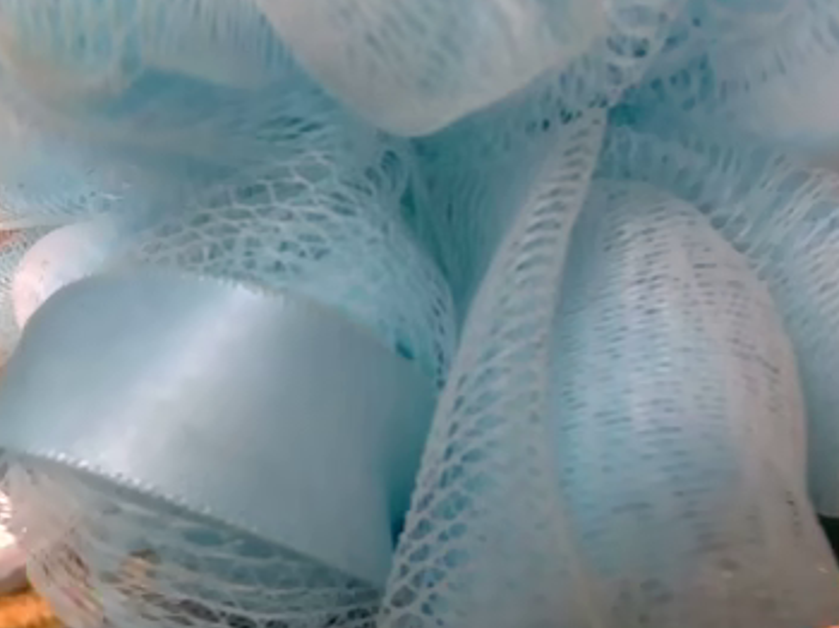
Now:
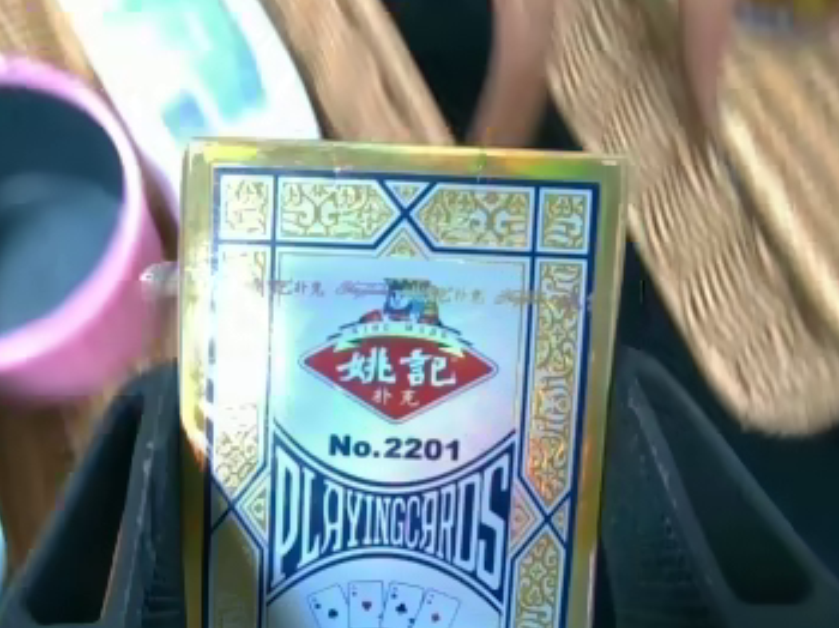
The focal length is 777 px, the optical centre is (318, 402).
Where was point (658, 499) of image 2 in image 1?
on the gripper
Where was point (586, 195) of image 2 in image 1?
out of view
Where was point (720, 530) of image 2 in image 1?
on the gripper
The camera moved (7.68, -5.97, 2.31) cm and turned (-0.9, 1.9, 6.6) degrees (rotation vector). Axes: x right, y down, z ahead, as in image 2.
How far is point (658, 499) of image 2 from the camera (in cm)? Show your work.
Match in image 1: it moves with the camera, so can't triangulate
Estimated depth ≈ 8.9 cm
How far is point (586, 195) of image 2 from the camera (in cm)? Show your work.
Match in image 1: out of view, so can't triangulate
Estimated depth ≈ 9.6 cm
